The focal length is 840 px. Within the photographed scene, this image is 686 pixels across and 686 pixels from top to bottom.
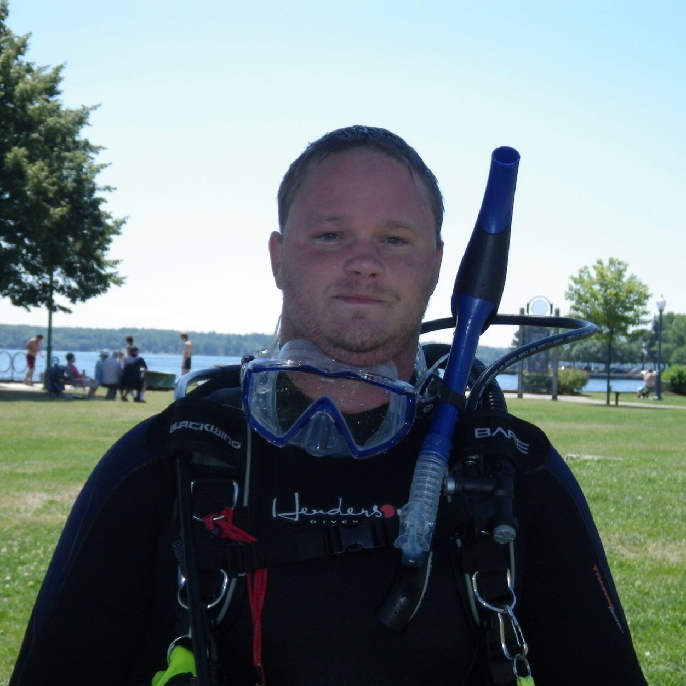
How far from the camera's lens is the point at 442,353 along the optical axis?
8.33 feet

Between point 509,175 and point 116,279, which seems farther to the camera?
point 116,279

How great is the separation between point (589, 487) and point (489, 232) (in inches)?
289

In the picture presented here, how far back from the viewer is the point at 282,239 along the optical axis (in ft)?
7.35

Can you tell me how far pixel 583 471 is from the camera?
1000 cm

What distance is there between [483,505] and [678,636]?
356 centimetres

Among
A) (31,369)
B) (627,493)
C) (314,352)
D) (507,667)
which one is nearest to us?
(507,667)

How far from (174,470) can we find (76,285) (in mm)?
31231

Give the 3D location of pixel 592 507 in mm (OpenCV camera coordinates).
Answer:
(2314, 1530, 7797)

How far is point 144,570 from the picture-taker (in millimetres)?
1889

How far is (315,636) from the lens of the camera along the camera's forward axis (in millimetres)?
1811

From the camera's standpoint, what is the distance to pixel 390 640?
6.00 feet

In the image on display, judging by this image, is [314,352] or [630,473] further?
[630,473]

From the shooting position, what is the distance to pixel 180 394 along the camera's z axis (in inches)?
90.6

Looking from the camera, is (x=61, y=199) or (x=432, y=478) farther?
(x=61, y=199)

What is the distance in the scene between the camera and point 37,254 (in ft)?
96.7

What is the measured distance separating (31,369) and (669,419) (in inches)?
802

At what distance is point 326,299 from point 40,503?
661cm

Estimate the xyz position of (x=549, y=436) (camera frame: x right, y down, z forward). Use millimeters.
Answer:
(3453, 1560, 14008)

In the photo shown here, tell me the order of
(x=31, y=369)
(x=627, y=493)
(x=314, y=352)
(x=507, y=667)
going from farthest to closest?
(x=31, y=369), (x=627, y=493), (x=314, y=352), (x=507, y=667)

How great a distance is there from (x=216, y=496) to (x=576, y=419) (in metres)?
18.1

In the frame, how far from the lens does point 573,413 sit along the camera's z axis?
21094 mm

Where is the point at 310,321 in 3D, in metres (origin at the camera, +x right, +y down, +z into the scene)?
(-0.08, -0.05, 2.04)
